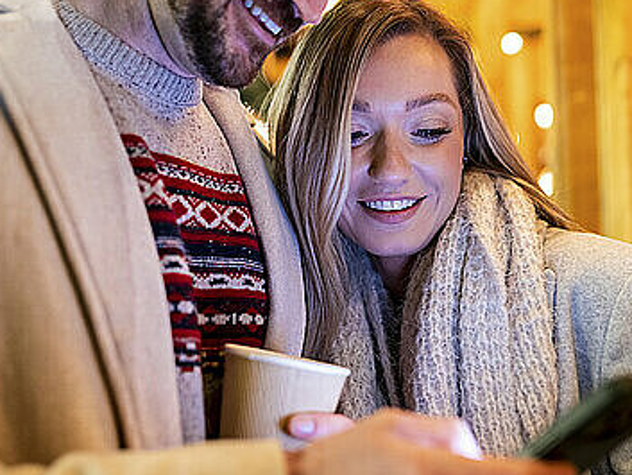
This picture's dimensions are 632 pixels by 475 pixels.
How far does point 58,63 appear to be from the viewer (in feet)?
2.95

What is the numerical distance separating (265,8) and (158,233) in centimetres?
32

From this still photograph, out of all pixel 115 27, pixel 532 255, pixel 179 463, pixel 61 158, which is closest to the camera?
pixel 179 463

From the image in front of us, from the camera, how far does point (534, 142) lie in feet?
15.6

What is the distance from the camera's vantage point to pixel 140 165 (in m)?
1.00

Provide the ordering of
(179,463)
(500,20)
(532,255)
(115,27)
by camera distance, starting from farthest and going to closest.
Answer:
(500,20), (532,255), (115,27), (179,463)

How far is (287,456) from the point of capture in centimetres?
72

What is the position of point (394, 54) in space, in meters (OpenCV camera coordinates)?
(0.12, -0.28, 1.40)

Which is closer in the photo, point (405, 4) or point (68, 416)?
point (68, 416)

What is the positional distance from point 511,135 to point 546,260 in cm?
32

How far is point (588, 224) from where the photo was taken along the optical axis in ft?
9.47

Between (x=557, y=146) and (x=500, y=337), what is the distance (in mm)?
1754

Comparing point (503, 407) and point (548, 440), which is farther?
point (503, 407)

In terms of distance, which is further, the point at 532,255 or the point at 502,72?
the point at 502,72

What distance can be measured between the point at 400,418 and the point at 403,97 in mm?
770

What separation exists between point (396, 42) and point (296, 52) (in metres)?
0.17

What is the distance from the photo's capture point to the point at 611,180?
2.64m

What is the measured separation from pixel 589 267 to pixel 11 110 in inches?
31.2

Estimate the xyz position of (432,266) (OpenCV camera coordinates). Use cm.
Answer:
(18, 4, 138)

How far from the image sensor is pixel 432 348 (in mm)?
1291

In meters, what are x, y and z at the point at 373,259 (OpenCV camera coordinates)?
(0.09, 0.04, 1.49)

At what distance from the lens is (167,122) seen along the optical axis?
112 cm

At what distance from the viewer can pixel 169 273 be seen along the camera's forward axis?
94 cm
